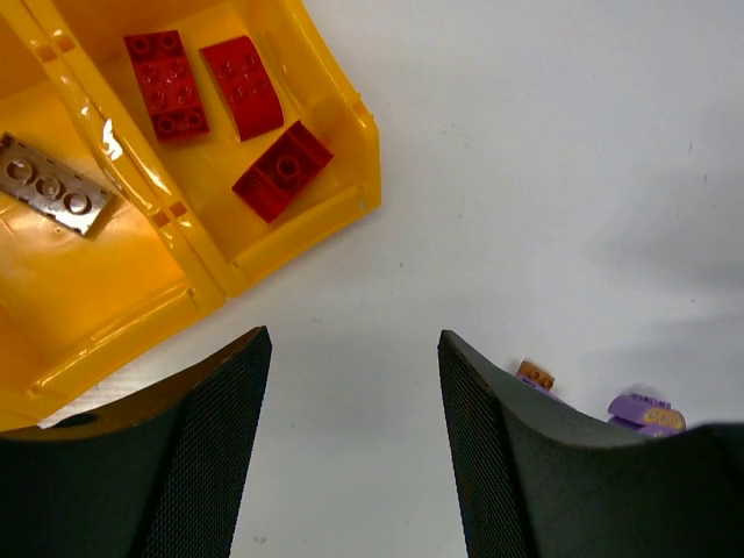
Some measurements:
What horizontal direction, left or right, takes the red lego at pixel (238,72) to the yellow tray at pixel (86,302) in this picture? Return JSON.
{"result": "left"}
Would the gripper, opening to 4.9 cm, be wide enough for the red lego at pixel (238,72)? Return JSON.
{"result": true}
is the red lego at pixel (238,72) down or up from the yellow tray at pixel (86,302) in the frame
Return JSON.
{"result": "up"}
